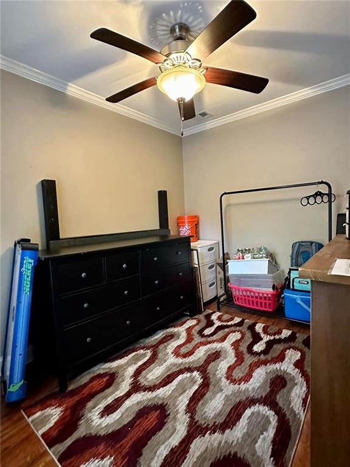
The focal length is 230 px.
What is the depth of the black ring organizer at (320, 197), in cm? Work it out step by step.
Edge pixels: (300, 200), (335, 195)
Physical size ≈ 38.6 cm
Size in the image = sqrt((335 - 300)^2 + (200 - 195)^2) = 35 px
Depth = focal length * physical size / size in the image = 230 * 38.6 / 35 = 253.7 cm
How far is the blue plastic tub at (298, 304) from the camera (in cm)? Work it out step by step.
Edge pixels: (297, 291), (297, 321)
Physical size ≈ 30.1 cm
Size in the image = 321 - 291 = 30 px
Depth = focal length * physical size / size in the image = 230 * 30.1 / 30 = 230.8 cm
